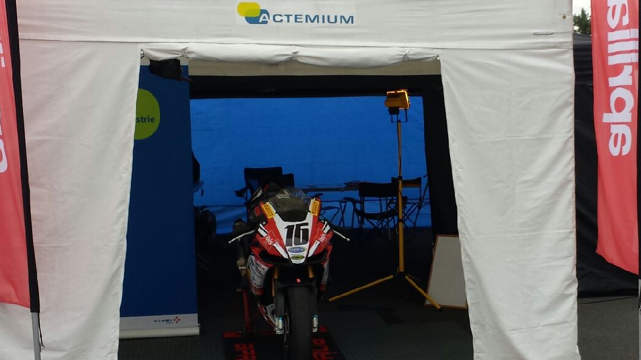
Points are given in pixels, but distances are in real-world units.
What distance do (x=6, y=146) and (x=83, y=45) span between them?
2.32ft

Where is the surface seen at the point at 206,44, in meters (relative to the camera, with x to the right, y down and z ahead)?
(-0.61, -0.74, 4.72)

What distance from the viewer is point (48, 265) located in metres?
4.57

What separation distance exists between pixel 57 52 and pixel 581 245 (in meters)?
4.88

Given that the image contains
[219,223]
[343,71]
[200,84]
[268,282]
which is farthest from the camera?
[219,223]

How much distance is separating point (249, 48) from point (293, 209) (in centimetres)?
124

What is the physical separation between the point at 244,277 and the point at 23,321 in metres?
1.93

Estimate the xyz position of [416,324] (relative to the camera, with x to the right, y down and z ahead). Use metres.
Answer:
(0.76, 1.13, 6.70)

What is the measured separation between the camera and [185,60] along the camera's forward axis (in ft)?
16.0

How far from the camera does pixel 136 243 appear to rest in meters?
6.50

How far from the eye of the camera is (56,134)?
4.56m

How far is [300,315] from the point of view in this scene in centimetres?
526

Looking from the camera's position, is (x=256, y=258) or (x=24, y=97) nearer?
(x=24, y=97)

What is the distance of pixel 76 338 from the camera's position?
4568 mm

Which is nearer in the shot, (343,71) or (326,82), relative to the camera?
(343,71)

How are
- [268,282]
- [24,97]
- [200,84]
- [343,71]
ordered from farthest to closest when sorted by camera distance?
[200,84] → [343,71] → [268,282] → [24,97]

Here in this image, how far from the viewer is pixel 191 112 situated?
11.6 meters

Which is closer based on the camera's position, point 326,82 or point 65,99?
point 65,99

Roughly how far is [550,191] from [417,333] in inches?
77.1

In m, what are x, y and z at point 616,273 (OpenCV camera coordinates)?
(2.66, 0.84, 7.52)

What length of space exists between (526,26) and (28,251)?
294 cm

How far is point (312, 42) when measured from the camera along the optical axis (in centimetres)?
481

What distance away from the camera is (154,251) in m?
6.52
